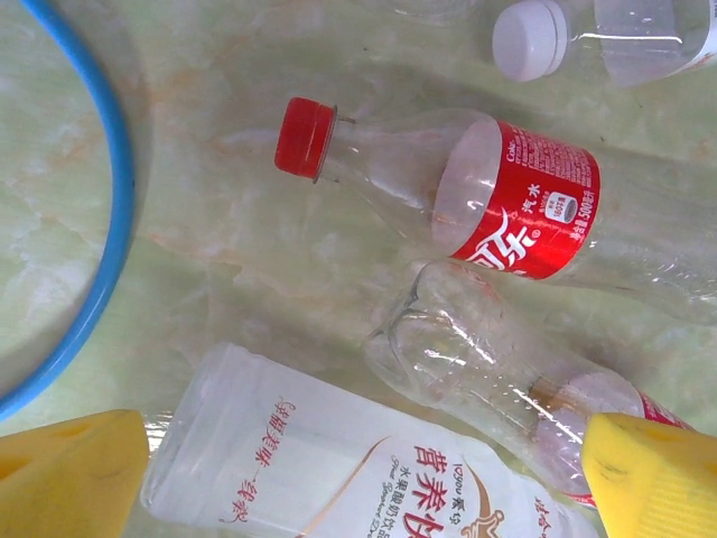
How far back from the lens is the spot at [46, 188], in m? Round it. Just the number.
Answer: 0.19
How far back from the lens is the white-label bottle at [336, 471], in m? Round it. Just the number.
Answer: 0.16
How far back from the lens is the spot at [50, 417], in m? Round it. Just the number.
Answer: 0.20
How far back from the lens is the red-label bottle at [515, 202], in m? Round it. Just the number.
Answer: 0.17
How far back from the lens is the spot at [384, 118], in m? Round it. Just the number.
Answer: 0.22
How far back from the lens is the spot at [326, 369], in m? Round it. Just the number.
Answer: 0.22
